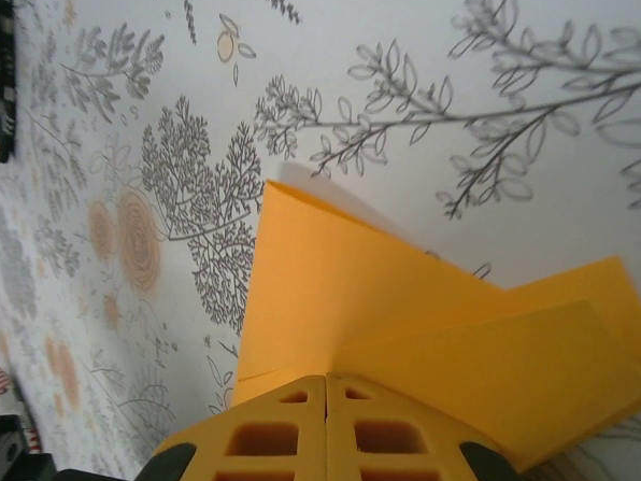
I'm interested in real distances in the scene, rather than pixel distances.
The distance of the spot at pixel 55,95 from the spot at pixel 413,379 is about 23.3 cm.
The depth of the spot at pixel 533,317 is 6.1 cm.
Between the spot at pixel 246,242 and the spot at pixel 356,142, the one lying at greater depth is the spot at pixel 246,242.
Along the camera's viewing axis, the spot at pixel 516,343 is 6.3 cm out.
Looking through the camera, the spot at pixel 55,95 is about 21.9 cm away.
